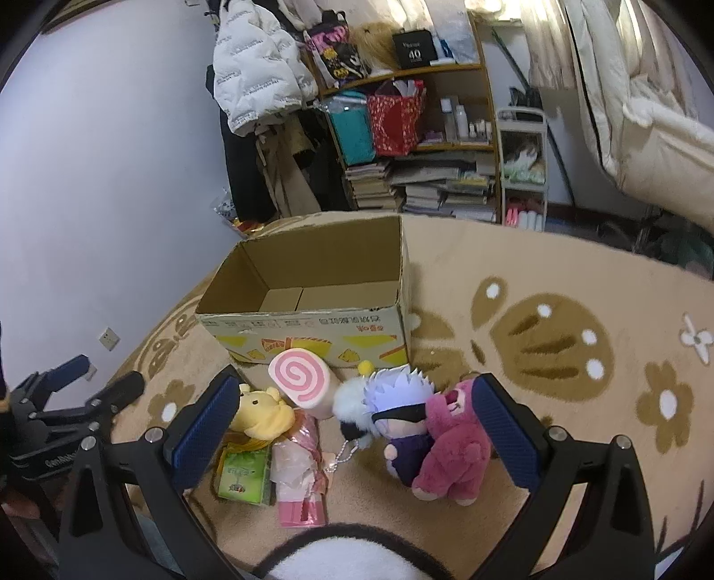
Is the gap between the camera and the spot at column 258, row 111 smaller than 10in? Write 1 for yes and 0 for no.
0
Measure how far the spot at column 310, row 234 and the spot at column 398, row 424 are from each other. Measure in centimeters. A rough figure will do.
approx. 26cm
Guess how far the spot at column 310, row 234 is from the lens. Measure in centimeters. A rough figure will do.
approx. 36cm
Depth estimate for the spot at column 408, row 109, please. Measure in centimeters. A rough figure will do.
approx. 83cm
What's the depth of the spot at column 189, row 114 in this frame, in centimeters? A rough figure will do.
approx. 98cm
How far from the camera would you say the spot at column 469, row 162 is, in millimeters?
approx. 996mm
